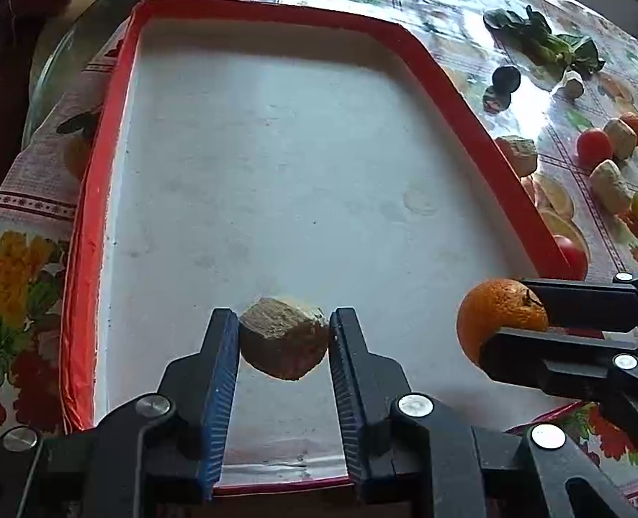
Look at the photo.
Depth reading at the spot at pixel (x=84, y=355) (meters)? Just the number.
0.123
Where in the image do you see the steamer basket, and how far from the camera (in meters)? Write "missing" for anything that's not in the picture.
missing
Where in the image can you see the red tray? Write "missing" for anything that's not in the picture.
(x=92, y=196)
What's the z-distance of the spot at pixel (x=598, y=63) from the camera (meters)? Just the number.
0.455
